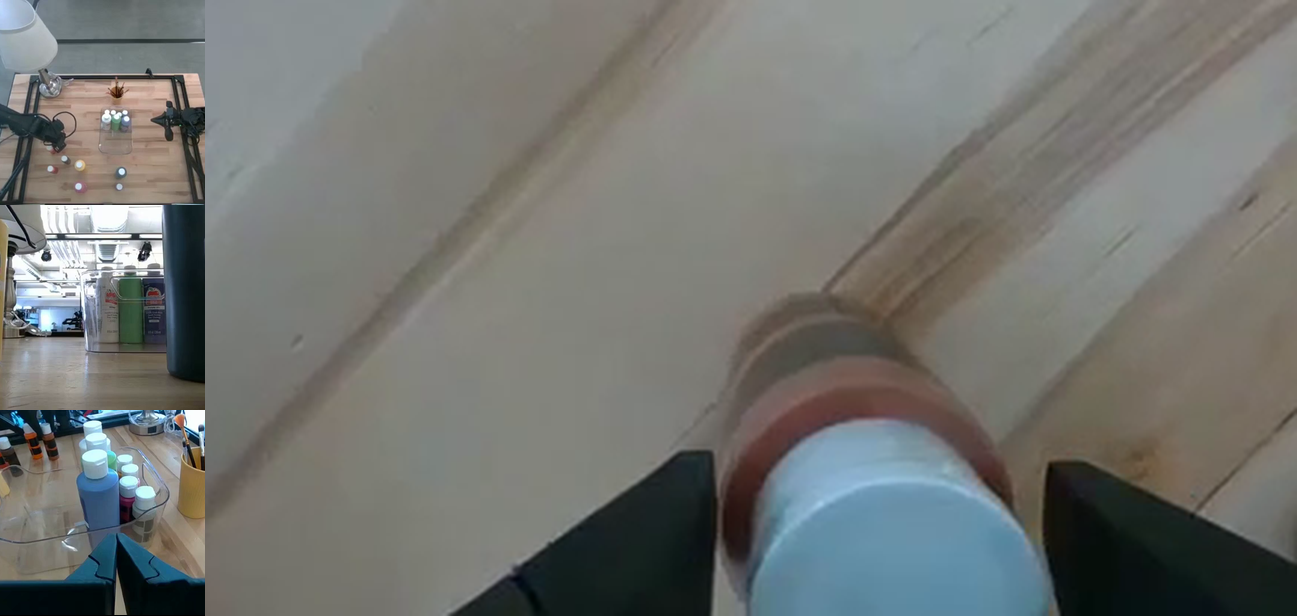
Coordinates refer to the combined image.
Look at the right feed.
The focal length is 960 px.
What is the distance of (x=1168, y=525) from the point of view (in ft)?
0.27

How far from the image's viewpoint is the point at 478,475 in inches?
7.17

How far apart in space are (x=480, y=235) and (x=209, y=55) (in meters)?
0.06

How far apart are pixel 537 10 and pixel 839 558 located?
0.400 ft

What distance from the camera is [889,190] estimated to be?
6.84 inches

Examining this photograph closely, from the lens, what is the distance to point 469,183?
17.3 centimetres

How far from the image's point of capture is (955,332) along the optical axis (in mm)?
178

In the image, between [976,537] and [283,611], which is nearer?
[976,537]

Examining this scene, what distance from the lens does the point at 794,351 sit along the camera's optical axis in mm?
136

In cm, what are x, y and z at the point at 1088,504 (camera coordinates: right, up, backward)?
(3.3, -1.9, -9.2)

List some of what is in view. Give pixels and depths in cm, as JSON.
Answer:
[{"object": "pale-capped bottle", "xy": [860, 560], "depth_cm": 8.1}]

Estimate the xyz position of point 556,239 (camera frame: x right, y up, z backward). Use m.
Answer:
(-0.035, 0.012, -0.175)

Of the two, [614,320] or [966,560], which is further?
[614,320]

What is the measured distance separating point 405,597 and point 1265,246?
0.580 feet

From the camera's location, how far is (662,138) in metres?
0.17

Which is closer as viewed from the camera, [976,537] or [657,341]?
[976,537]

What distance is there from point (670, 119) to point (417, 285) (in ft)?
0.18

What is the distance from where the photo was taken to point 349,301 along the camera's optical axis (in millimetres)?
177
